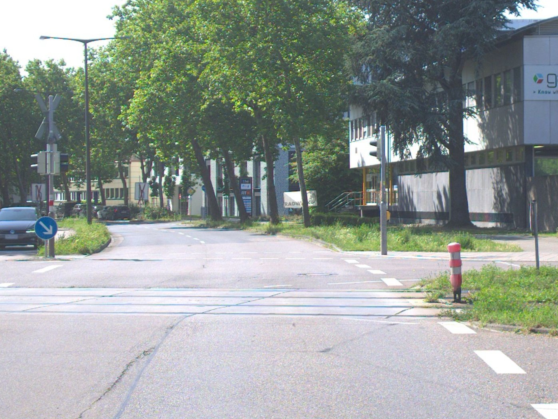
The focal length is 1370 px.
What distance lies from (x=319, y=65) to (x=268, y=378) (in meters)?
48.9

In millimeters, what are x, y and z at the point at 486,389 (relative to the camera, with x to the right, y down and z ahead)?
(1613, 1386, 10623)

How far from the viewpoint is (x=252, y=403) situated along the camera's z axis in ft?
32.8

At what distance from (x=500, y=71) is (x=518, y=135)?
172 inches

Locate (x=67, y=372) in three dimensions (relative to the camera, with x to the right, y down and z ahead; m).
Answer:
(-1.80, 1.37, 11.71)

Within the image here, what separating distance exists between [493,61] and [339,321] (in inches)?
1728

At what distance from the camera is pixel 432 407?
388 inches

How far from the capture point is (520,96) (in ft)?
204

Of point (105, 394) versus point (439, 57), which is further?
point (439, 57)

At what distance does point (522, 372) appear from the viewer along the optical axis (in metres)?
11.4

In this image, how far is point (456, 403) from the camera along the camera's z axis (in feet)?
32.3

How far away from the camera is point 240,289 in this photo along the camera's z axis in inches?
908

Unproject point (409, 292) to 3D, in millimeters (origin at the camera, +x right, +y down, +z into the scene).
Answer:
(2061, 1303, 21567)

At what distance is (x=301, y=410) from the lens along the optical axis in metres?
9.62

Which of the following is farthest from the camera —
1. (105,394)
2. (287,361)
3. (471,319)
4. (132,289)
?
(132,289)

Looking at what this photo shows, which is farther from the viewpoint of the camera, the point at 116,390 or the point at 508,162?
the point at 508,162

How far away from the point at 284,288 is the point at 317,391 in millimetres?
12425

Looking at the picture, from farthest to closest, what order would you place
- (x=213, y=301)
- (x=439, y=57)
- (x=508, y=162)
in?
(x=508, y=162) > (x=439, y=57) > (x=213, y=301)

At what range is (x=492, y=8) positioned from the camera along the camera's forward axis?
57.1 meters

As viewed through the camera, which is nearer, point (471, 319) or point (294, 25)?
point (471, 319)

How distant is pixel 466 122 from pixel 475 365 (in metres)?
47.6

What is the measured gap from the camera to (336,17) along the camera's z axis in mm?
54769

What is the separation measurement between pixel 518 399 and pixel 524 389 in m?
0.55
